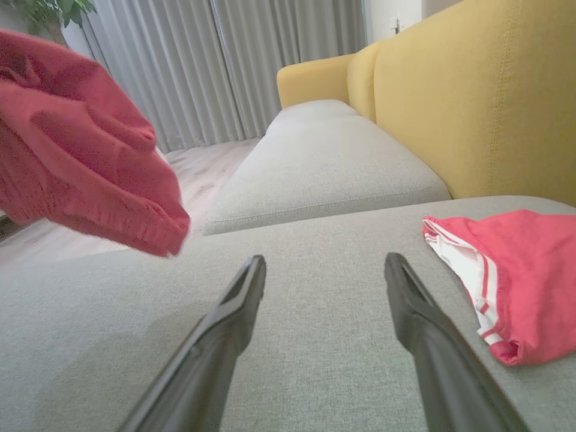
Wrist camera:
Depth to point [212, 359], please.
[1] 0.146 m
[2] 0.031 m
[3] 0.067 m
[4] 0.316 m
[3]

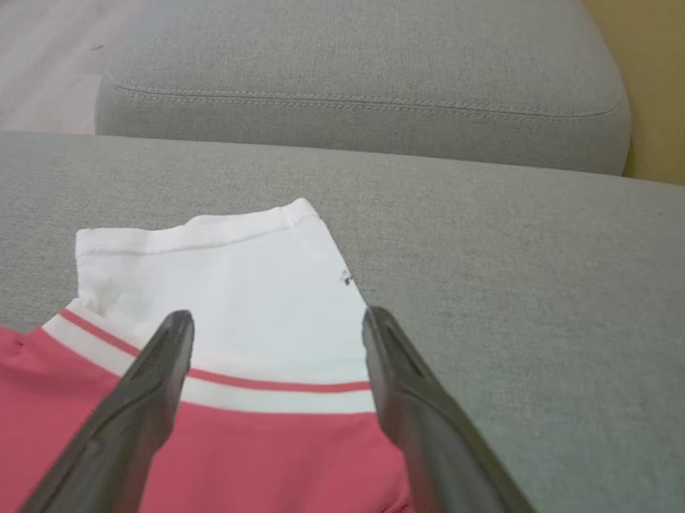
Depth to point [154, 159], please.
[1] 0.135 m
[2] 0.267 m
[2]

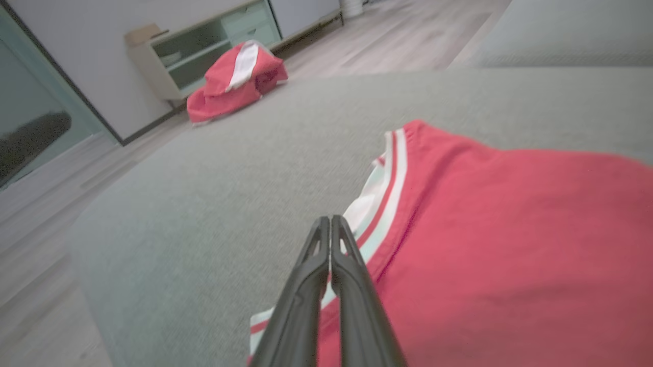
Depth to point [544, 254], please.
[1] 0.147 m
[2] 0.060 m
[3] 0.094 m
[3]

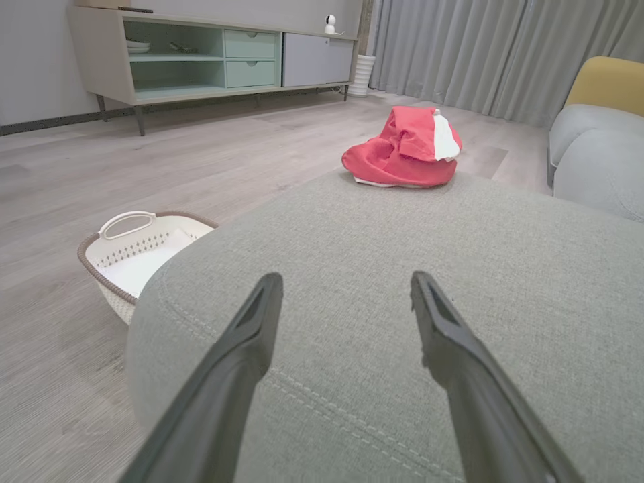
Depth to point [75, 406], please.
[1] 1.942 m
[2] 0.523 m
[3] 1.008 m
[2]

